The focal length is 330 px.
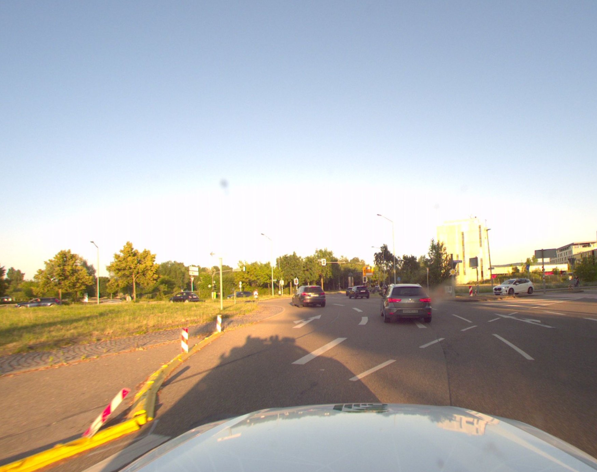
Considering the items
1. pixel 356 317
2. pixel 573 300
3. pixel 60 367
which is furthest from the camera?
pixel 573 300

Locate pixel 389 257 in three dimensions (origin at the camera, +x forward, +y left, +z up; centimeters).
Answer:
(7347, -2115, -460)

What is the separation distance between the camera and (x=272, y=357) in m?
6.67

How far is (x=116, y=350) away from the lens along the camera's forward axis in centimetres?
802

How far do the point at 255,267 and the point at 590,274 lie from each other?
6735cm

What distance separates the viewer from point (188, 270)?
156 ft

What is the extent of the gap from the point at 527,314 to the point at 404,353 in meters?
9.47

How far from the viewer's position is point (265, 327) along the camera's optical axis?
37.5ft

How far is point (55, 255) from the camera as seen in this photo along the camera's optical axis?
5972 cm

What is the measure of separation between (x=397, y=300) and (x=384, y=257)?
65605mm

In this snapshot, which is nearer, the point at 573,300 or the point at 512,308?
the point at 512,308

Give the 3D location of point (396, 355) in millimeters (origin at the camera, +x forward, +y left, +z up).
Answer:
(6298, -2015, -2370)

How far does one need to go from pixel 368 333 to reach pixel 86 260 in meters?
72.5

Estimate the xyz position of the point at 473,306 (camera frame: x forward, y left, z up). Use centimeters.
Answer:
(1741, -1012, -391)

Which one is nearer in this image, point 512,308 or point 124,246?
point 512,308

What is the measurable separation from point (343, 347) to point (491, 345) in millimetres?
3322

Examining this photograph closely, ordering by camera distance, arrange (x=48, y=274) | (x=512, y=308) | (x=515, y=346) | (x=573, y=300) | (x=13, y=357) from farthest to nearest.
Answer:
(x=48, y=274)
(x=573, y=300)
(x=512, y=308)
(x=13, y=357)
(x=515, y=346)

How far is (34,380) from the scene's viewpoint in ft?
19.7

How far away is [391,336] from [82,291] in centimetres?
7161

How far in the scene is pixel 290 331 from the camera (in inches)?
405

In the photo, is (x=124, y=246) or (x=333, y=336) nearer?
(x=333, y=336)

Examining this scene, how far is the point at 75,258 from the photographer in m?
68.6

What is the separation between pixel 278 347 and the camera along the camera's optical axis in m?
7.71
